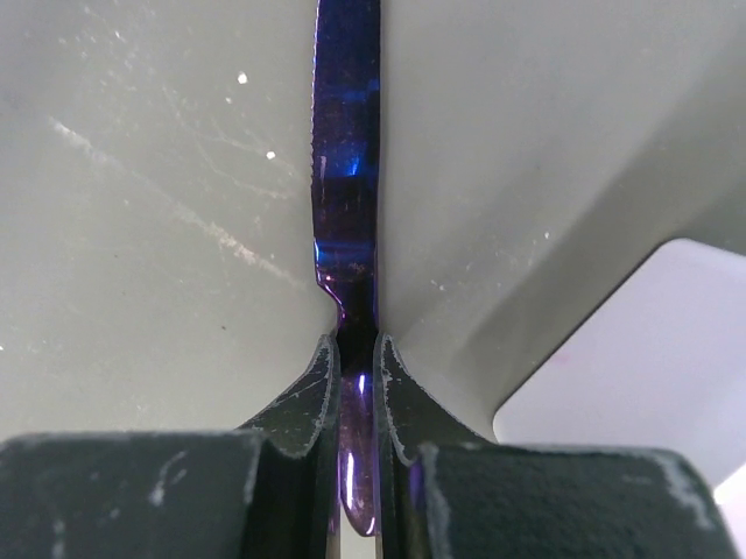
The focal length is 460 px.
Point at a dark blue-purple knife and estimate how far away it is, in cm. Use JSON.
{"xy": [347, 23], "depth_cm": 11.7}
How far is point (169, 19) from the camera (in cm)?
11.8
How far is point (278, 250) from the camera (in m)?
0.14
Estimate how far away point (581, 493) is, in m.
0.03
